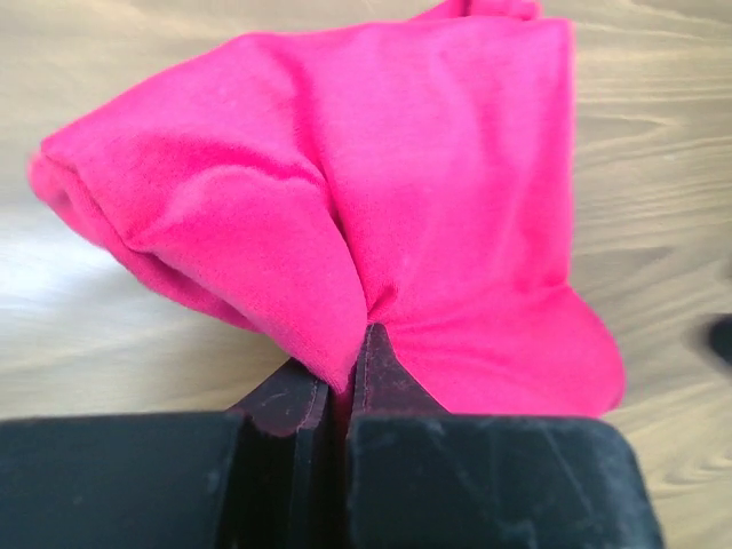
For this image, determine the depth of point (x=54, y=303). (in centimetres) That's 16.3 centimetres.
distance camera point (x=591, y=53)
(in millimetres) About 238 millimetres.
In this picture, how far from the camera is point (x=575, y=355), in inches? 7.9 inches from the camera.
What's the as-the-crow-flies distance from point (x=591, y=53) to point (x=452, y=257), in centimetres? Just about 16.1 centimetres.
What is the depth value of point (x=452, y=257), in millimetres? 167 millimetres.
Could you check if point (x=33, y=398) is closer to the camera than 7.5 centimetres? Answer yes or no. no
